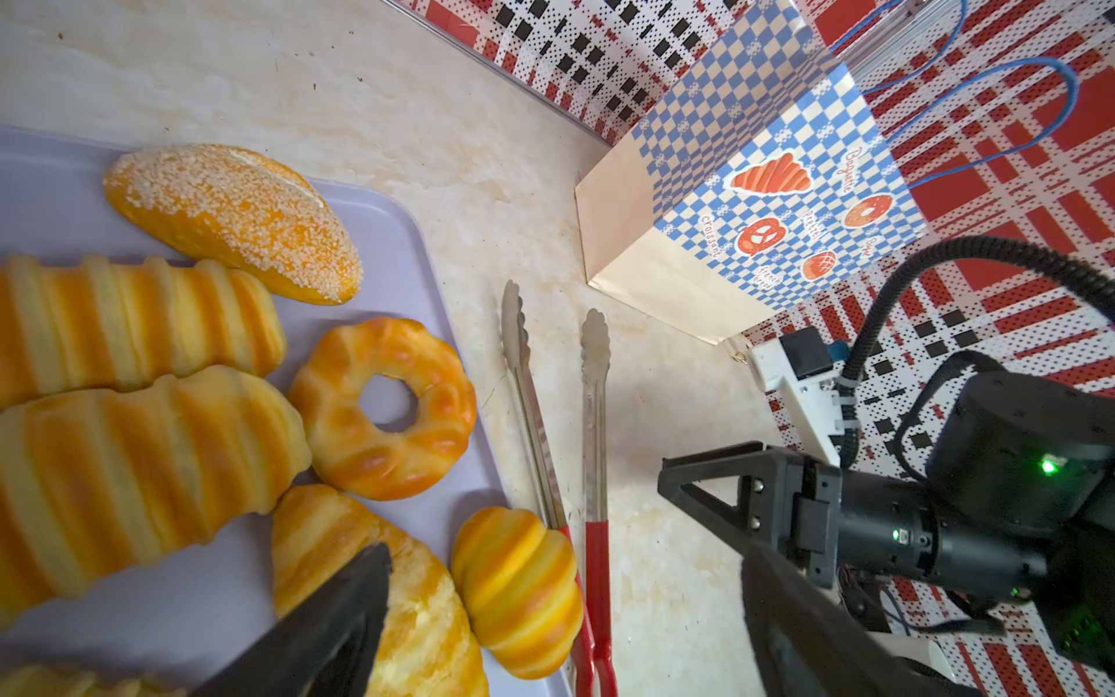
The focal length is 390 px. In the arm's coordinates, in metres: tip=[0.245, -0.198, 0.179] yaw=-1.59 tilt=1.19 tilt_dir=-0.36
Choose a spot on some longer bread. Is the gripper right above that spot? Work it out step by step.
Longer bread: pixel (416, 603)
Where the gripper would land: (349, 606)
Offset right in the picture ≈ 0.015 m
Offset up in the picture ≈ -0.001 m
Picture right, in the arm's axes = (cos(yaw), sin(yaw)) = (cos(-1.59), sin(-1.59)) = (-0.019, -1.000)
Picture up, in the arm's axes = (-sin(yaw), cos(yaw)) = (1.000, -0.019)
Move = offset right · picture right + offset up · picture up = 0.015 · (-0.019, -1.000) + (-0.001) · (1.000, -0.019) = (-0.001, -0.015) m
Target = tip + move = (0.245, -0.198) + (-0.001, -0.015) = (0.244, -0.213) m
Length of the move = √((-0.001)² + (-0.015)²) = 0.015 m
Lined up (within 0.02 m)? 0.015 < 0.02, so yes
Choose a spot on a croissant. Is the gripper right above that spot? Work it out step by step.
Croissant: pixel (518, 585)
Where the gripper would land: (349, 606)
Offset right in the picture ≈ 0.070 m
Offset up in the picture ≈ 0.008 m
Picture right, in the arm's axes = (cos(yaw), sin(yaw)) = (cos(-1.59), sin(-1.59)) = (-0.019, -1.000)
Picture up, in the arm's axes = (-sin(yaw), cos(yaw)) = (1.000, -0.019)
Move = offset right · picture right + offset up · picture up = 0.070 · (-0.019, -1.000) + 0.008 · (1.000, -0.019) = (0.007, -0.070) m
Target = tip + move = (0.245, -0.198) + (0.007, -0.070) = (0.252, -0.268) m
Length of the move = √(0.007² + (-0.070)²) = 0.070 m
Lined up (within 0.02 m)? 0.070 ≥ 0.02, so no
